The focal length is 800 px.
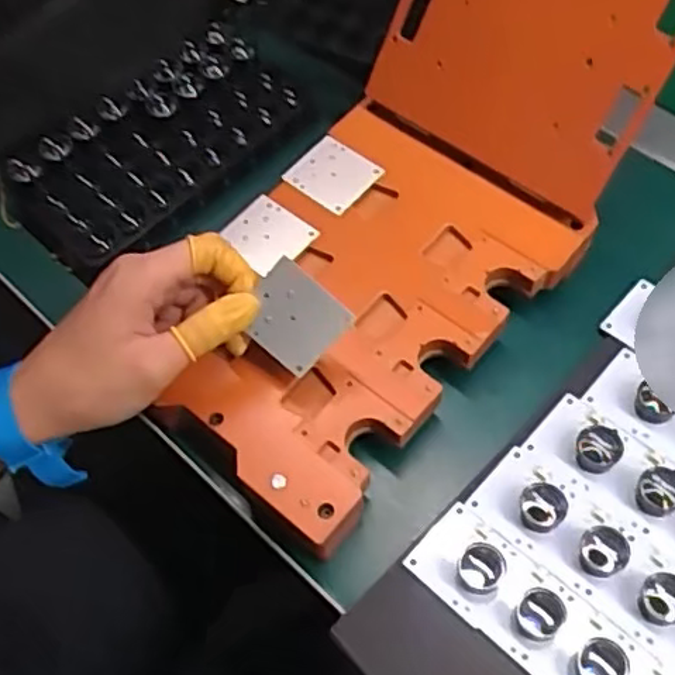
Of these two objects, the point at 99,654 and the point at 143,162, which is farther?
the point at 99,654

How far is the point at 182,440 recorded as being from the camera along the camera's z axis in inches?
17.34

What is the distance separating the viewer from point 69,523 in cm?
66.6

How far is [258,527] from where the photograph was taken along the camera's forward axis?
42.6 cm

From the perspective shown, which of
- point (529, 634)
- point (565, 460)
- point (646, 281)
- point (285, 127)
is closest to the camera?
point (529, 634)

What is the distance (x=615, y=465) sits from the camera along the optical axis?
414 mm

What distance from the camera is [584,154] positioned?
444 mm

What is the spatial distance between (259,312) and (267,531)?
0.118 m

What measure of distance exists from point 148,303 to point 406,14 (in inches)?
9.44

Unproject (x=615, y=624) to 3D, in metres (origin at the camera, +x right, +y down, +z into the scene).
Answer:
(0.133, 0.137, 0.379)

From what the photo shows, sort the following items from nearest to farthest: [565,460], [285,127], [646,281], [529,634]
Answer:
[529,634], [565,460], [646,281], [285,127]

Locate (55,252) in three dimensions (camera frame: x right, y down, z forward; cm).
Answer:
(-18.0, -5.4, 50.8)

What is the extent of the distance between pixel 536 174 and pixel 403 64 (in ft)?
0.352

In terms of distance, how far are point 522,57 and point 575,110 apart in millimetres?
44

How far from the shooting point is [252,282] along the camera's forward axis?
15.73 inches

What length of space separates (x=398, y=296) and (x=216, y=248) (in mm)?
110

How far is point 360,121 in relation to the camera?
0.505 m

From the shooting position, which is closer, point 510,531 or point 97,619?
point 510,531

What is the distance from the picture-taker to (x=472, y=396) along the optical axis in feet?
1.485

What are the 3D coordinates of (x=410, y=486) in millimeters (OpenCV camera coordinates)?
(40, 81, 429)

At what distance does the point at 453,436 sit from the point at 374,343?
0.226 feet

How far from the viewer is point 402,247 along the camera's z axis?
460 mm
